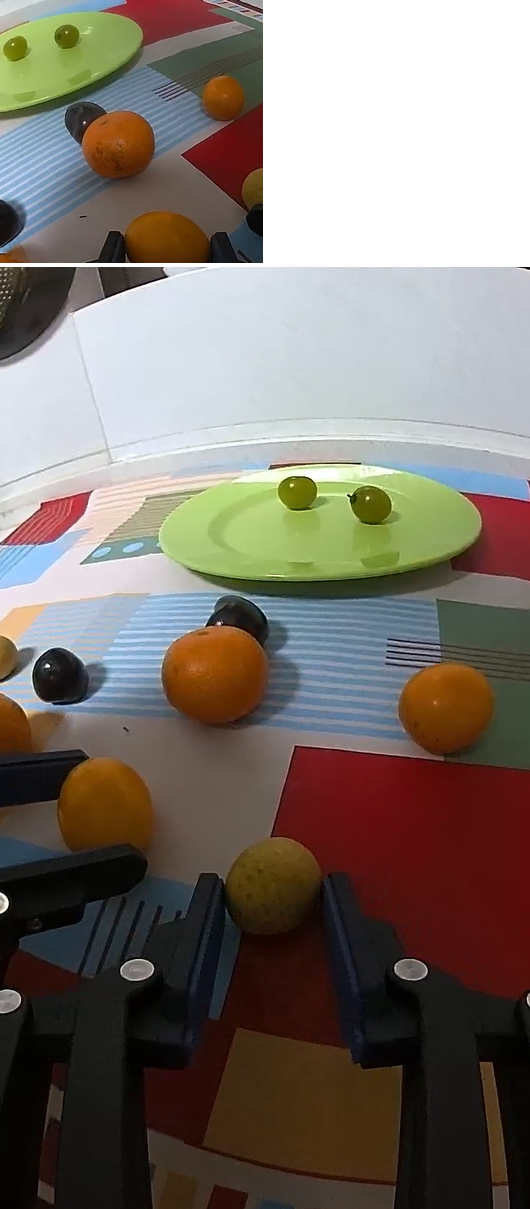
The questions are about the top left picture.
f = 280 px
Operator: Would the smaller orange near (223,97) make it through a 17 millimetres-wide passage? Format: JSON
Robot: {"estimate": false}
